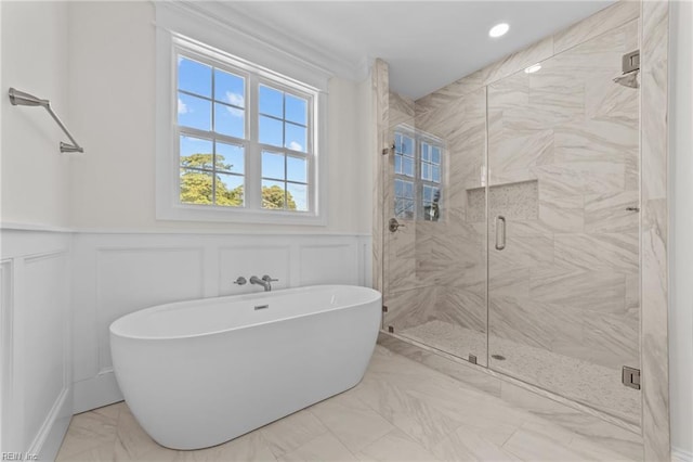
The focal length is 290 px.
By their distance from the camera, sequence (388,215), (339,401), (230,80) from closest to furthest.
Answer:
1. (339,401)
2. (230,80)
3. (388,215)

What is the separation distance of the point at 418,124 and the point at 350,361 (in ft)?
7.69

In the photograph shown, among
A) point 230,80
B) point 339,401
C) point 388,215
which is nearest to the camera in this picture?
point 339,401

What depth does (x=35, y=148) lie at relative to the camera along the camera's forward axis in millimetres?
1136

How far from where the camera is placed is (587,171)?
214 cm

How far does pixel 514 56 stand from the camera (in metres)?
2.62

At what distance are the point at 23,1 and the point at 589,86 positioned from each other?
9.76ft

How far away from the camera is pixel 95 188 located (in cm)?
166

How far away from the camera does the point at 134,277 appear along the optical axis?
1755 mm

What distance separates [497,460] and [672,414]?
73 centimetres

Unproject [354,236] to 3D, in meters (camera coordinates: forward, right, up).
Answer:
(2.84, 0.08, -0.06)

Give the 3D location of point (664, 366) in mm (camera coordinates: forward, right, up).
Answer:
(1200, 1304, -553)

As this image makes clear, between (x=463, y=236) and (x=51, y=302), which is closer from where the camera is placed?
(x=51, y=302)

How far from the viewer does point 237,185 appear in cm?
231

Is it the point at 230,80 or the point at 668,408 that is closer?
the point at 668,408

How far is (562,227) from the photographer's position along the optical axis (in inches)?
90.7

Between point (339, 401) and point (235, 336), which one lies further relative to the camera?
point (339, 401)

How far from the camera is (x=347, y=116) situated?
2850mm

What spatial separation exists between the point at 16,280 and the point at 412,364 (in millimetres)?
2185

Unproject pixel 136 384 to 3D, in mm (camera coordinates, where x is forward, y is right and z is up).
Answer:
(1195, -856, -626)

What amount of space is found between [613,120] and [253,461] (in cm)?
284

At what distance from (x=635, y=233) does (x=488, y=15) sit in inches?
71.5

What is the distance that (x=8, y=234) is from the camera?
860mm
